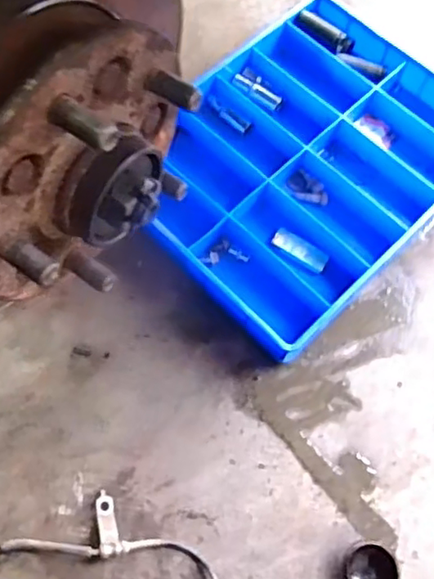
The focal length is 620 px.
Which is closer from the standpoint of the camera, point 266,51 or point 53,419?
point 53,419

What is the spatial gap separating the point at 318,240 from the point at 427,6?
0.469 meters

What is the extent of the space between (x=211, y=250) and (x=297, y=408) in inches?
8.48

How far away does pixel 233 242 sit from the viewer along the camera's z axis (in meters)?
0.778

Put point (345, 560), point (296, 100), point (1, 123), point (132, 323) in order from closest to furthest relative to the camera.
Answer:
point (1, 123) → point (345, 560) → point (132, 323) → point (296, 100)

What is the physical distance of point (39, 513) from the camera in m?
0.691

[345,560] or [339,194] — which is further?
[339,194]

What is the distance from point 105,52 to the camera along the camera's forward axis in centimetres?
27.4

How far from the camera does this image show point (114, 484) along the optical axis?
70.6cm

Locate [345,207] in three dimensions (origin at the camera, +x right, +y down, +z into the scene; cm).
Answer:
(16.5, -10.6, 79.6)

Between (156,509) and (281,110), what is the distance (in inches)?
21.15

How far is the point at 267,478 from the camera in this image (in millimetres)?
713

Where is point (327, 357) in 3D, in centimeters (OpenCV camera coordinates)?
(13.3, 8.1, 76.0)

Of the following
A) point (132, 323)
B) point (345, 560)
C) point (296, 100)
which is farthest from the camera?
point (296, 100)

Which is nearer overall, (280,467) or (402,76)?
(280,467)

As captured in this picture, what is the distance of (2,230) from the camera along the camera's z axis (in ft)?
0.940

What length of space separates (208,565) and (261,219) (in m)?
0.405

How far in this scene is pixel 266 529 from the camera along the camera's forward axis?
696mm

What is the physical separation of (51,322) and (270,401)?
27.8 centimetres

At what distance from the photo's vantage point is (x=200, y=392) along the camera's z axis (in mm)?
740

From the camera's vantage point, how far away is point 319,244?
78.1 centimetres

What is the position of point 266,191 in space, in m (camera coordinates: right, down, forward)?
(0.064, -0.126, 0.794)

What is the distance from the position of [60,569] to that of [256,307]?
1.172 ft
